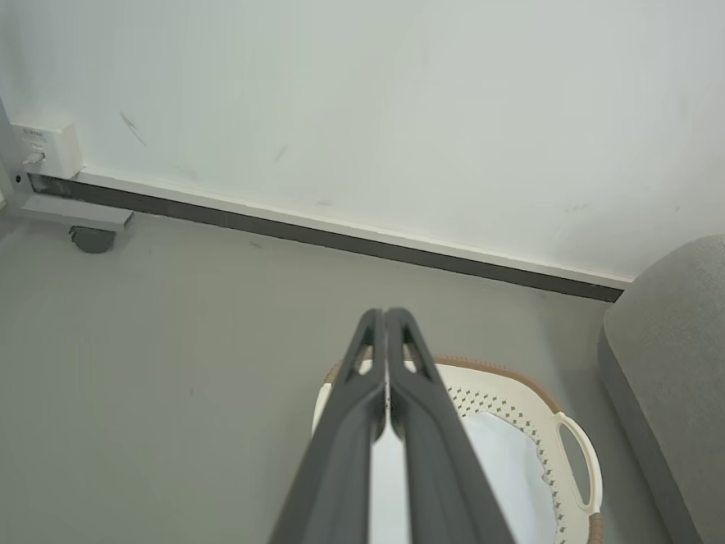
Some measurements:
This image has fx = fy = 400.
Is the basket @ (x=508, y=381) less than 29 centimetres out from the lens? no
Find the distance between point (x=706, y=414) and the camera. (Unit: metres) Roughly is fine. 0.45 metres
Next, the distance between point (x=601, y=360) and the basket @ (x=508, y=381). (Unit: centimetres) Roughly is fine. 29 centimetres
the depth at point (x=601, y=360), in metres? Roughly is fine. 0.67 metres
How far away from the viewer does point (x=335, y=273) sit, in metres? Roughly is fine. 0.80 metres
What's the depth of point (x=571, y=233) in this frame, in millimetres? 805 millimetres
